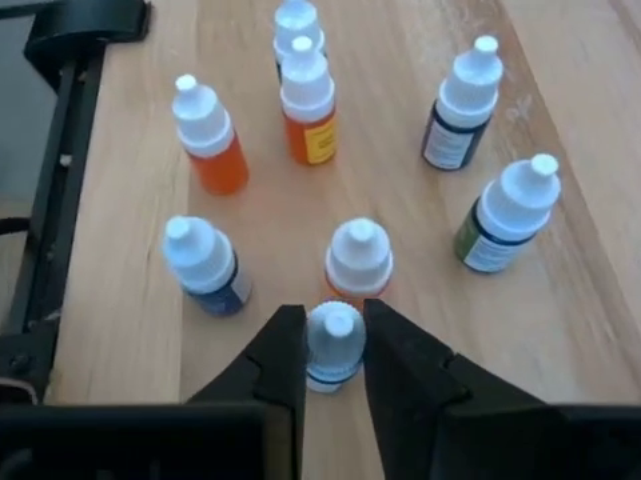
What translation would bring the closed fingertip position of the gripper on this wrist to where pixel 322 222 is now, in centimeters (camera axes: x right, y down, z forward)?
(-0.2, -2.5, 4.6)

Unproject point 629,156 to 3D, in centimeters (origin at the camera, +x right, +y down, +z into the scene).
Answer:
(11.0, -3.0, 16.1)

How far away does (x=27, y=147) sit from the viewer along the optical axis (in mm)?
1200

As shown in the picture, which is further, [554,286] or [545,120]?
[545,120]

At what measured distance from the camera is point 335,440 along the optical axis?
126 millimetres

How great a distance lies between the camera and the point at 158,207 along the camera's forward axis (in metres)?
0.16

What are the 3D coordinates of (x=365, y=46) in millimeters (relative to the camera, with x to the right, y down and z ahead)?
(19, -85, 191)

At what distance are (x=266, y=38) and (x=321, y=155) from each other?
75 millimetres

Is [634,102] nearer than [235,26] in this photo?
Yes

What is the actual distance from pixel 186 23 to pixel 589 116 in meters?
0.18

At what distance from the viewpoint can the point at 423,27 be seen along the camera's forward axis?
0.637ft

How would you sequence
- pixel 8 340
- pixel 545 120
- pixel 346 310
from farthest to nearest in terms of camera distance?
pixel 545 120 > pixel 8 340 > pixel 346 310

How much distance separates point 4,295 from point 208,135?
0.09 m

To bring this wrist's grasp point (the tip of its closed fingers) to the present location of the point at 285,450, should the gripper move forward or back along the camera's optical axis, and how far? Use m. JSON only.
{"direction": "back", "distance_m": 0.057}

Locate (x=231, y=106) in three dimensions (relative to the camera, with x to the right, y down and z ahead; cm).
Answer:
(-3.8, -5.7, 18.1)

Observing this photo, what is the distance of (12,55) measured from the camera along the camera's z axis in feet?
4.51

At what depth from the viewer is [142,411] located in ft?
0.11

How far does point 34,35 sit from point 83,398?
17.7cm

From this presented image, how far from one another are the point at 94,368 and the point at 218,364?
4.2 cm

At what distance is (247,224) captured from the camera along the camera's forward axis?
157 mm

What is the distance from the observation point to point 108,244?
0.512ft

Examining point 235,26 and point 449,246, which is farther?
point 235,26

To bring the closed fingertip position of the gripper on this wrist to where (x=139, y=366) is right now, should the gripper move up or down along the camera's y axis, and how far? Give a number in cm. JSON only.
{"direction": "down", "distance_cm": 2.2}

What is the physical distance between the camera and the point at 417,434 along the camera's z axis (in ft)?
0.22

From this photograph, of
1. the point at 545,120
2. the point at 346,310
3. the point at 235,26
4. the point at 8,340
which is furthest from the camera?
the point at 235,26

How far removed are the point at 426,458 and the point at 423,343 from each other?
0.02m

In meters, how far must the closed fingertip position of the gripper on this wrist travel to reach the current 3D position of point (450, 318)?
0.05
